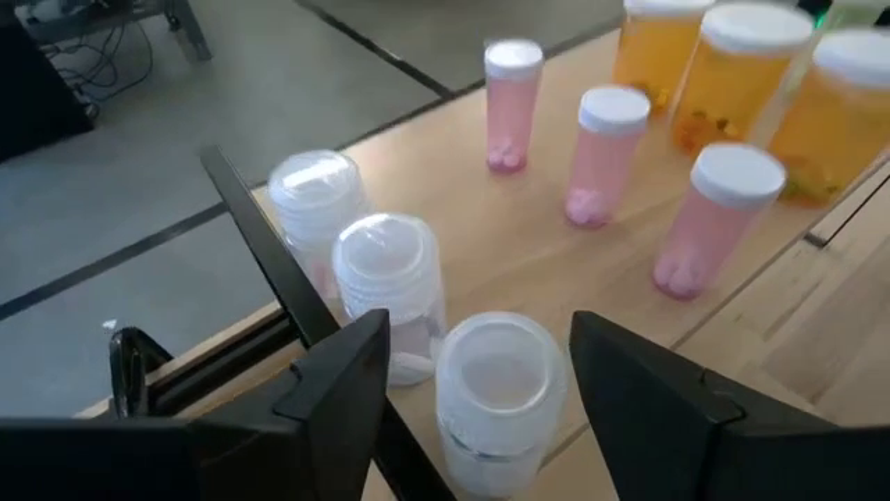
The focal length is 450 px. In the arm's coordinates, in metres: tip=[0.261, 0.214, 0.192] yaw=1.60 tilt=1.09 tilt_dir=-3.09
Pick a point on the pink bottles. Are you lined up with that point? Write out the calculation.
Pink bottles: at (604, 153)
Spot straight below the gripper: (489, 360)
Error right in the picture ≈ 0.054 m
Error up in the picture ≈ 0.097 m
Picture right, in the arm's axes = (cos(yaw), sin(yaw)) = (cos(1.60), sin(1.60)) = (-0.029, 1.000)
Picture up, in the arm's axes = (-sin(yaw), cos(yaw)) = (-1.000, -0.029)
Move = error right × picture right + error up × picture up = 0.054 × (-0.029, 1.000) + 0.097 × (-1.000, -0.029) = (-0.099, 0.051) m
New position = tip + move = (0.261, 0.214) + (-0.099, 0.051) = (0.162, 0.265) m
Distance to move = √((-0.099)² + 0.051²) = 0.111 m
Lined up (within 0.02 m)? 0.111 ≥ 0.02, so no
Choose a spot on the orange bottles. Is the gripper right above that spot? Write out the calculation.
Orange bottles: at (736, 70)
Spot straight below the gripper: (489, 360)
Error right in the picture ≈ 0.128 m
Error up in the picture ≈ 0.151 m
Picture right, in the arm's axes = (cos(yaw), sin(yaw)) = (cos(1.60), sin(1.60)) = (-0.029, 1.000)
Picture up, in the arm's axes = (-sin(yaw), cos(yaw)) = (-1.000, -0.029)
Move = error right × picture right + error up × picture up = 0.128 × (-0.029, 1.000) + 0.151 × (-1.000, -0.029) = (-0.155, 0.124) m
New position = tip + move = (0.261, 0.214) + (-0.155, 0.124) = (0.106, 0.338) m
Distance to move = √((-0.155)² + 0.124²) = 0.198 m
Lined up (within 0.02 m)? 0.198 ≥ 0.02, so no
